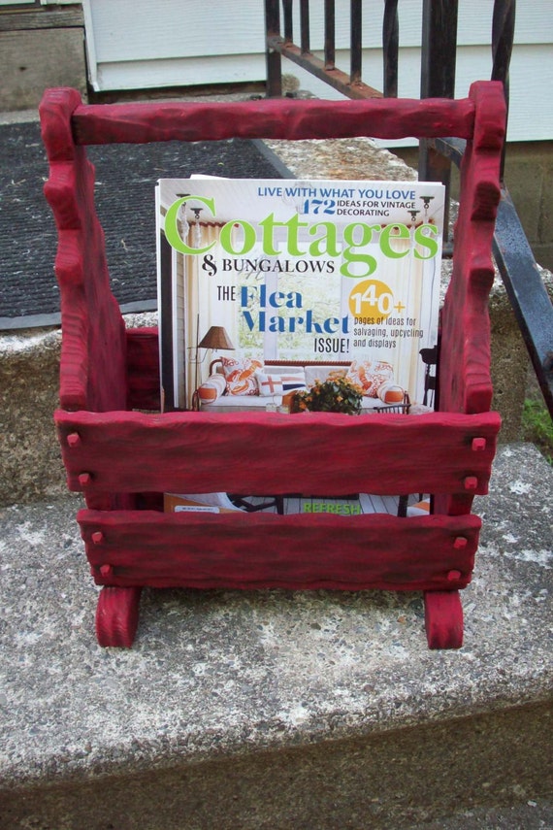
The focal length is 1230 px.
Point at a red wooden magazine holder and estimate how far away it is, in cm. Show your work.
Position in the image: (269, 439)
Opposite edges: (230, 105), (296, 586)
Span in pixels = sqrt((296 - 230)^2 + (586 - 105)^2) = 486 px
True span: about 36.7 cm
Distance from the camera = focal length * true span / span in pixels = 1230 * 36.7 / 486 = 92.9 cm
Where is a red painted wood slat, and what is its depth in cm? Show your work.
Position in the image: (280, 450)
Opposite edges: (63, 450), (494, 450)
Span in pixels = 494 - 63 = 431 px
True span: about 32.2 cm
Distance from the camera = focal length * true span / span in pixels = 1230 * 32.2 / 431 = 91.9 cm
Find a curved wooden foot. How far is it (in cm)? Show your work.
Position in the image: (117, 615)
Opposite edges: (113, 645), (121, 588)
Span in pixels = sqrt((121 - 113)^2 + (645 - 588)^2) = 58 px
True span: about 4.6 cm
Distance from the camera = focal length * true span / span in pixels = 1230 * 4.6 / 58 = 97.6 cm
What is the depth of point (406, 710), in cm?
96.7
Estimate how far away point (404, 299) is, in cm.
99.2
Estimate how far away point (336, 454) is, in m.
0.919
